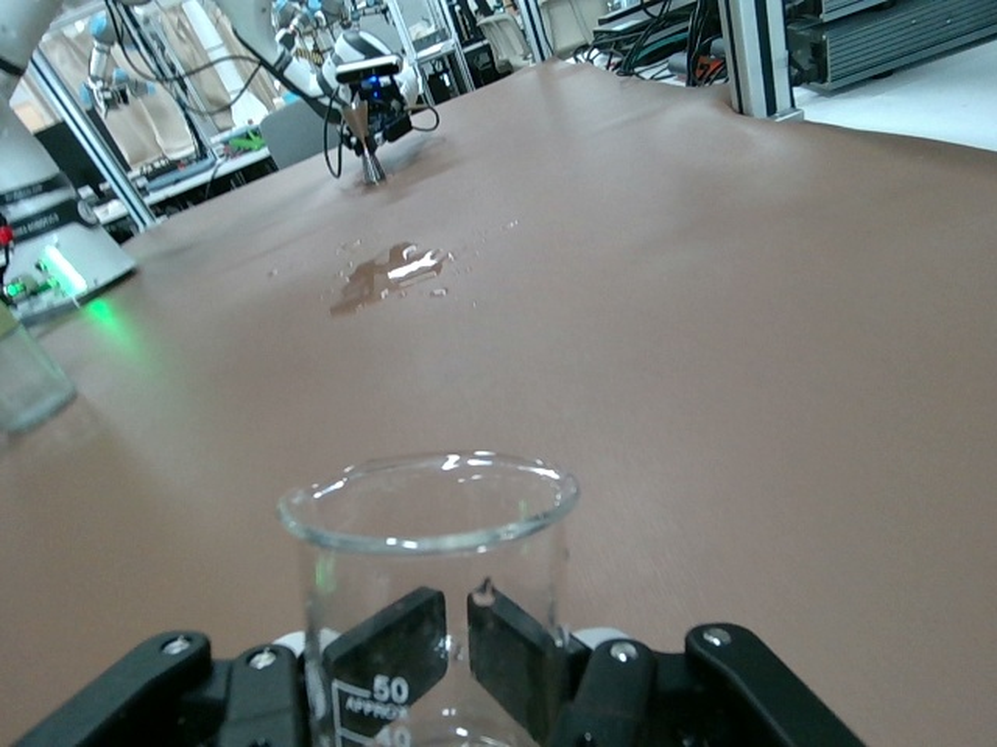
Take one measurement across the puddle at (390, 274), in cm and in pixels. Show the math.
Actual size ≈ 11.5 cm
Edges: (332, 305), (437, 251)
Size in the image = sqrt((437 - 332)^2 + (305 - 251)^2) = 118 px
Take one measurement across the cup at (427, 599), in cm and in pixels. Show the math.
Actual size ≈ 4.1 cm
Edges: (307, 599), (560, 599)
Size in the image = 560 - 307 = 253 px
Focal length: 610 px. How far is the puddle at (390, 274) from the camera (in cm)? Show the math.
Distance from the camera = focal length * actual size / size in the image = 610 * 11.5 / 118 = 59.4 cm
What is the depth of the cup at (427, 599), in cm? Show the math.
Distance from the camera = focal length * actual size / size in the image = 610 * 4.1 / 253 = 9.9 cm
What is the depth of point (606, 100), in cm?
92.1
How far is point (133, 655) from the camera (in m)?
0.10
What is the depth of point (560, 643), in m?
0.11
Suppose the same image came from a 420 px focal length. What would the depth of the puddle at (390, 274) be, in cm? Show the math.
Distance from the camera = focal length * actual size / size in the image = 420 * 11.5 / 118 = 40.9 cm
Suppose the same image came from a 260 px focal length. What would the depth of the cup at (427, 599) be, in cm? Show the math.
Distance from the camera = focal length * actual size / size in the image = 260 * 4.1 / 253 = 4.2 cm
